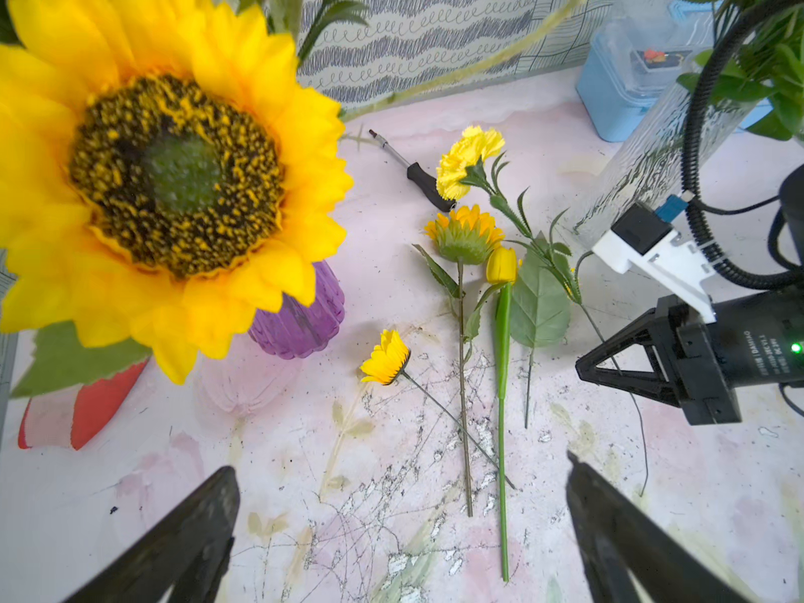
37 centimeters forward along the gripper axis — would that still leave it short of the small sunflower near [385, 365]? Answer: no
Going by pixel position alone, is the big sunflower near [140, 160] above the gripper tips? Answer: yes
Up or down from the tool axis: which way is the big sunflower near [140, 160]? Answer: up
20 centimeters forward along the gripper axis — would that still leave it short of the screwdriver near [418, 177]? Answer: yes
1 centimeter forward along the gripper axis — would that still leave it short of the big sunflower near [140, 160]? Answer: yes
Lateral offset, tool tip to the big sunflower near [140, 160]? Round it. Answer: left by 0.07 meters
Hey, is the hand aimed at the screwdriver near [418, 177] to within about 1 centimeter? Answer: no
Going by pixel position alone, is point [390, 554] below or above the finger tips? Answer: below
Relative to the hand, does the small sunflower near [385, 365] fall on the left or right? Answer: left
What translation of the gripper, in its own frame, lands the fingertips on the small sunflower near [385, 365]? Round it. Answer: left by 0.02 meters, then down by 0.12 meters, then forward by 0.20 meters
